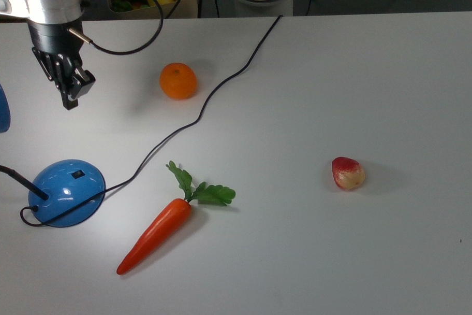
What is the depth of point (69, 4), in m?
0.65
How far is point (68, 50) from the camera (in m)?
0.70
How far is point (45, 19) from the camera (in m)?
0.65
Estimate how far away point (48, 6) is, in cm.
63.7
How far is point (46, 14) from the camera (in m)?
0.65
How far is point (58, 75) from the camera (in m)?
0.75
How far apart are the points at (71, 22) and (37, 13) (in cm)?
5.7
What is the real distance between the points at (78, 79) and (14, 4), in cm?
13.7
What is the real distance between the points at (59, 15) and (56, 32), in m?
0.03
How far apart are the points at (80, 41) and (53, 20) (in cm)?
6.5
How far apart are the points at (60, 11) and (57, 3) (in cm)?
1.2
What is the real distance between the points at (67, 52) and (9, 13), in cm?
8.6
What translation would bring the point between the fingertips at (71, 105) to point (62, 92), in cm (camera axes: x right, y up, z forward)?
0.0, 1.7, -2.9
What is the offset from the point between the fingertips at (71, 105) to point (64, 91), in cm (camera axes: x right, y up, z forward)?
1.0, 1.6, -4.2
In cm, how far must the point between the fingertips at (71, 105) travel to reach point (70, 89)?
6.6
